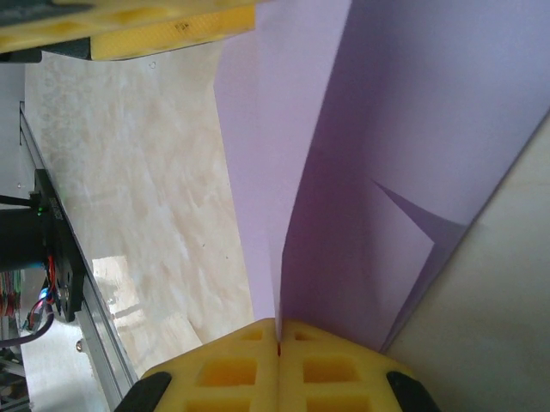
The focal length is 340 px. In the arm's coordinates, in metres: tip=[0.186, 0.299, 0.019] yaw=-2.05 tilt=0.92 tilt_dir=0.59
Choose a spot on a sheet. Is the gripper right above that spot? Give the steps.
Sheet: pixel (412, 129)
Where the gripper would land: (300, 328)
Gap right in the image: about 0.033 m
Gap up in the image: about 0.053 m
Image right, in the arm's axes = (cos(yaw), sin(yaw)) = (cos(-2.05), sin(-2.05)) = (-0.461, -0.887)
Image up, in the arm's axes = (-sin(yaw), cos(yaw)) = (0.887, -0.461)
Move = gap right * image right + gap up * image up = 0.033 * (-0.461, -0.887) + 0.053 * (0.887, -0.461) = (0.032, -0.054) m
New position = tip + move = (0.186, 0.299) + (0.032, -0.054) = (0.218, 0.245) m
Distance to move = sqrt(0.032^2 + (-0.054)^2) = 0.063 m
Lined up (within 0.02 m)? 0.063 >= 0.02, so no
